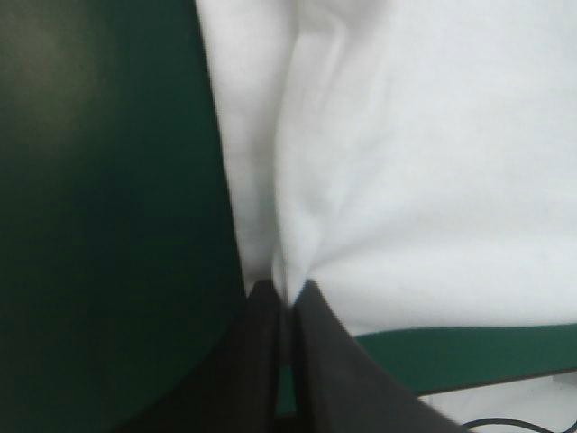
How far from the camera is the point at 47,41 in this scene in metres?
0.098

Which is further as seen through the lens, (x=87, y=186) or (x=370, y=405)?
(x=87, y=186)

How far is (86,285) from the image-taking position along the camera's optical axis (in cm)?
12.2

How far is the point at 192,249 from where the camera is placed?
0.120 metres

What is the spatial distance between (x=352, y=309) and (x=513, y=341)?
0.062 m

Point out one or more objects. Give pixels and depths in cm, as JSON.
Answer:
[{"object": "cover", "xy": [109, 226], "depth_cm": 11.6}, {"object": "T-shirt", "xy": [406, 180], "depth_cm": 11.8}]

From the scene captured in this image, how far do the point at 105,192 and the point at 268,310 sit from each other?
51 mm

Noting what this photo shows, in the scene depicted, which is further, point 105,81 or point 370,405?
point 105,81

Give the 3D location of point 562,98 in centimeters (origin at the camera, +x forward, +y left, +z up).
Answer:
(11.7, -7.2, 2.5)

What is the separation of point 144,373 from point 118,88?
84mm

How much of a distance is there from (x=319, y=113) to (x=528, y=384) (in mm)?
131

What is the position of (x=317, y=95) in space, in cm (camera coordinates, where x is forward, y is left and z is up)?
(10.5, -0.8, 2.3)

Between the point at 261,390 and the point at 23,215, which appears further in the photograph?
the point at 23,215

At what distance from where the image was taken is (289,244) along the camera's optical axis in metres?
0.115

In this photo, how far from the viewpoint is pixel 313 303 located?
0.100 meters

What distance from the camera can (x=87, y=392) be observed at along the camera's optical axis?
5.34 inches

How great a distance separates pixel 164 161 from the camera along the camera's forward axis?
0.368 ft

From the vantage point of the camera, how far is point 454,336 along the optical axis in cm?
14.4
